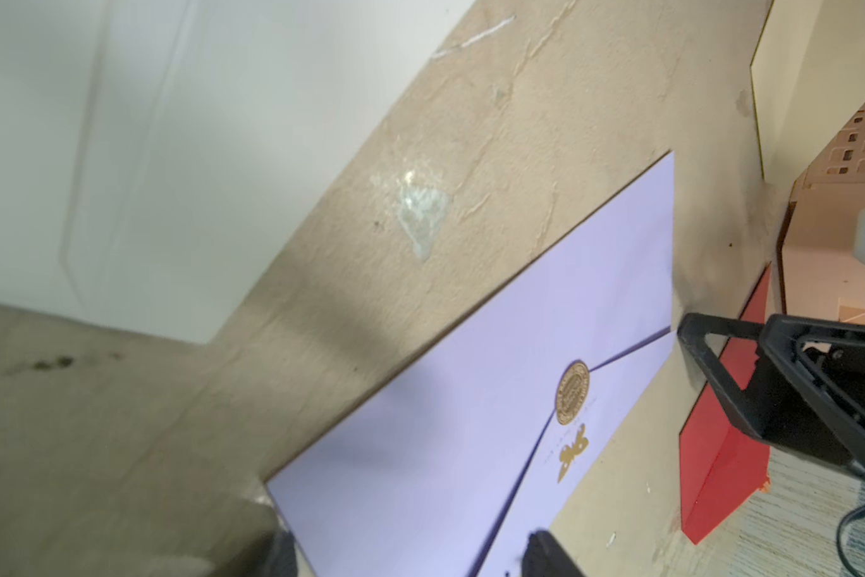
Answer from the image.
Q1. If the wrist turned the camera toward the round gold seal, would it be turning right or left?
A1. right

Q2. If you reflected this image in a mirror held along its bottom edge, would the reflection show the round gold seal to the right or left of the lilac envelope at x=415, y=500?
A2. right

